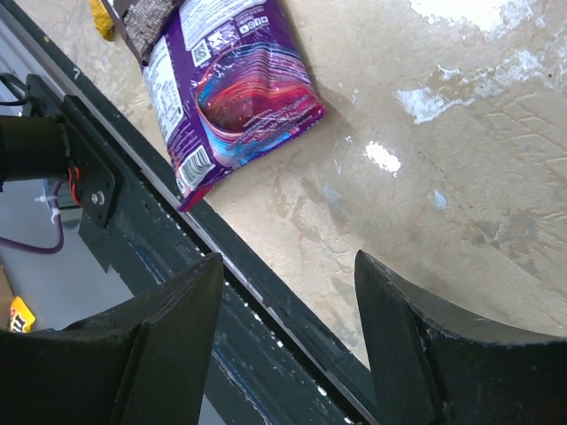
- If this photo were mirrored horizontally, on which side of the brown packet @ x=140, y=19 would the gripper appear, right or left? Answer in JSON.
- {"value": "left"}
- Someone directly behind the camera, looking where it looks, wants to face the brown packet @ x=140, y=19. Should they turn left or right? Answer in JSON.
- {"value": "left"}
